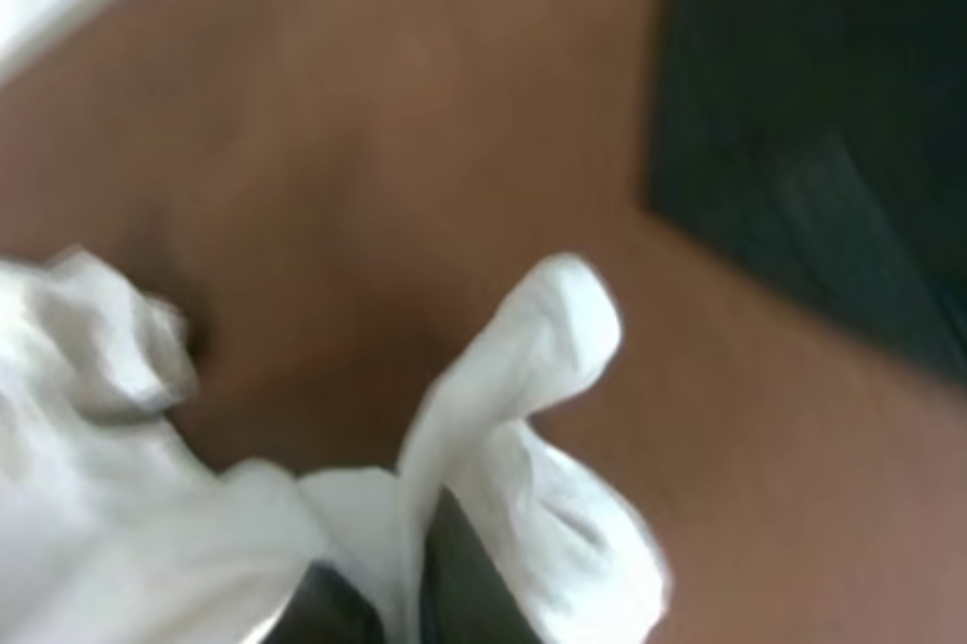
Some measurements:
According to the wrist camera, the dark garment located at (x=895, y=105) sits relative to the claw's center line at 0.019m up.
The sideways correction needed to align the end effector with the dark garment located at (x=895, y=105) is 0.150m to the right.
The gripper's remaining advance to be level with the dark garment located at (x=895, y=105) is 0.150m.
